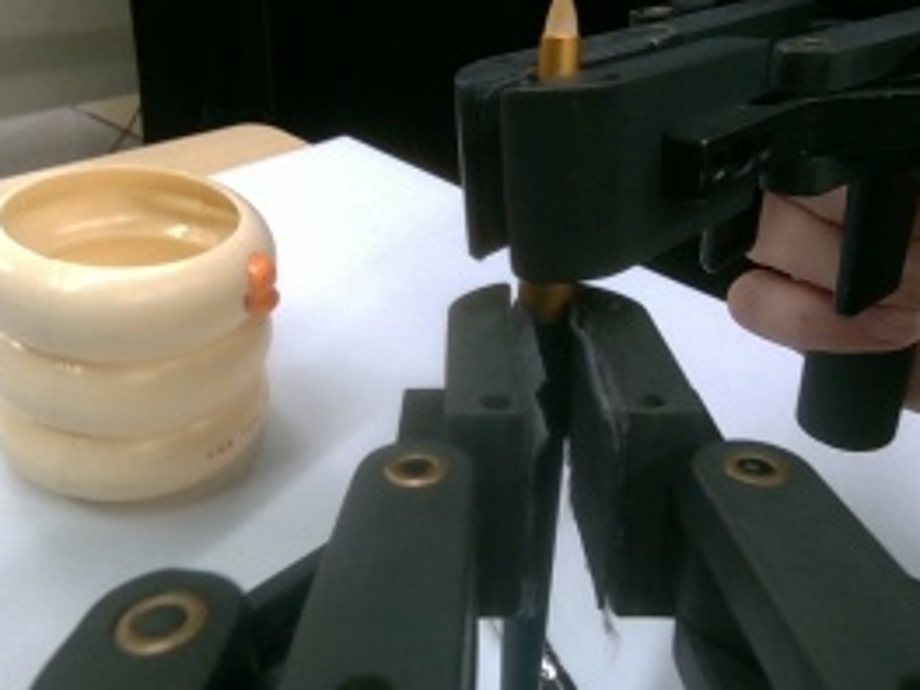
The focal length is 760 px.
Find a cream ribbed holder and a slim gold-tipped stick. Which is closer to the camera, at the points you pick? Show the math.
Cream ribbed holder: at (106, 415), depth ≈ 25.4 cm
Slim gold-tipped stick: at (543, 295), depth ≈ 9.3 cm
Compare the depths: 9.3 < 25.4
Closer to the camera: slim gold-tipped stick
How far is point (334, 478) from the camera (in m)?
0.314
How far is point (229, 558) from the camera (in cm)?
27.1
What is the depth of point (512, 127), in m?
0.091
